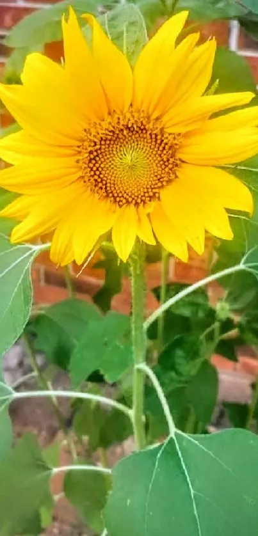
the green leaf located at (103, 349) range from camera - 105.6 centimetres.
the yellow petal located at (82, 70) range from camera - 77.2 centimetres.
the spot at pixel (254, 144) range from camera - 77.4 centimetres.
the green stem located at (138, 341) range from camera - 94.1 centimetres.
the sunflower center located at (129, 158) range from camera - 81.9 centimetres.
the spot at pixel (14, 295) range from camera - 90.3 centimetres.
